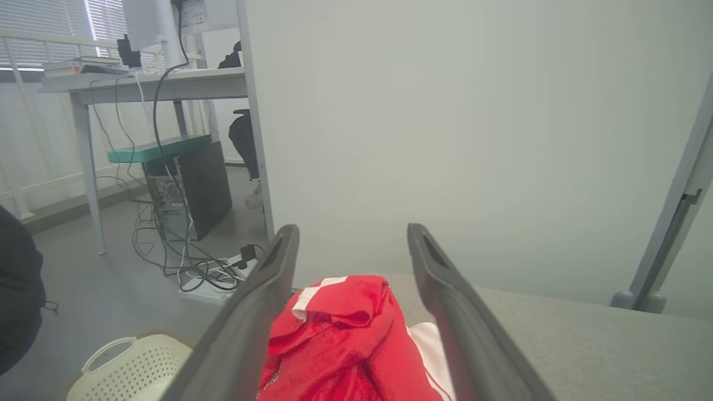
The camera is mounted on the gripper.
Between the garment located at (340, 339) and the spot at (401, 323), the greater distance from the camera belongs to the spot at (401, 323).
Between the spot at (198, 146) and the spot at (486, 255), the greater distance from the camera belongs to the spot at (198, 146).
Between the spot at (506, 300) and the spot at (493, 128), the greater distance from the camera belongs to the spot at (493, 128).
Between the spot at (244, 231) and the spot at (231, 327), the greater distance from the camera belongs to the spot at (244, 231).
